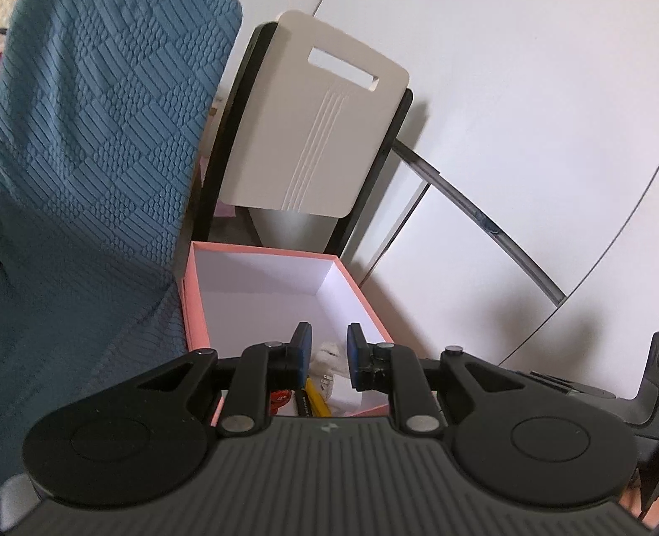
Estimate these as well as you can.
Which is closest to the camera between point (362, 31) and the blue quilted cushion @ (101, 162)?
the blue quilted cushion @ (101, 162)

Need to know how much deeper the pink-rimmed box @ (265, 250) is than the yellow screwdriver @ (317, 399).
Roughly 4.2 inches farther from the camera.

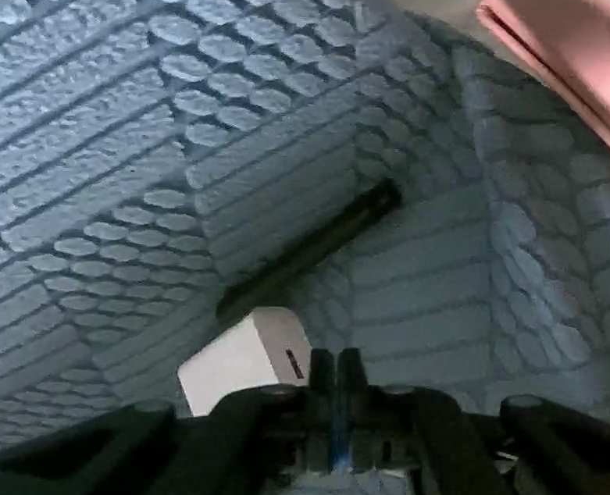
Which is closest to the camera between the black pen @ (319, 241) and point (519, 425)?
point (519, 425)

Need to know how much deeper point (249, 224) is than point (268, 32).
Roughly 2.6 inches farther from the camera.

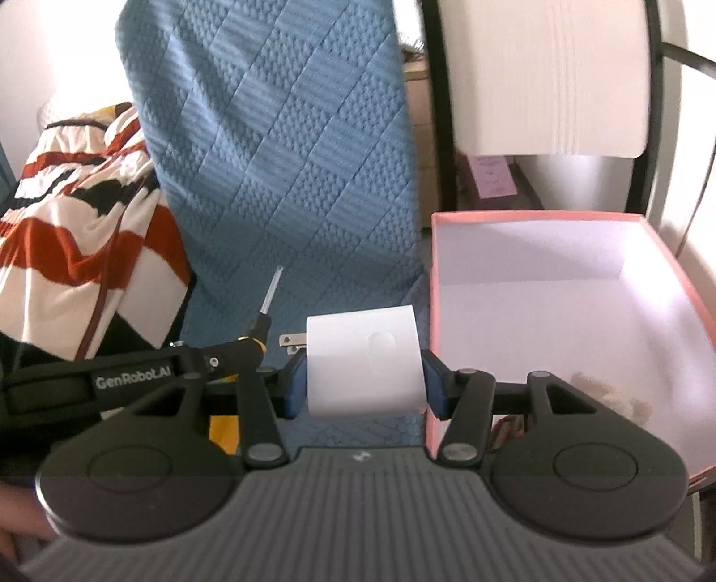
Which is closest to the camera between point (396, 102) and the white charger @ (362, 365)?
the white charger @ (362, 365)

Need to know how much deeper point (178, 280) is than the pink box @ (537, 217).
Roughly 3.5 inches farther from the camera.

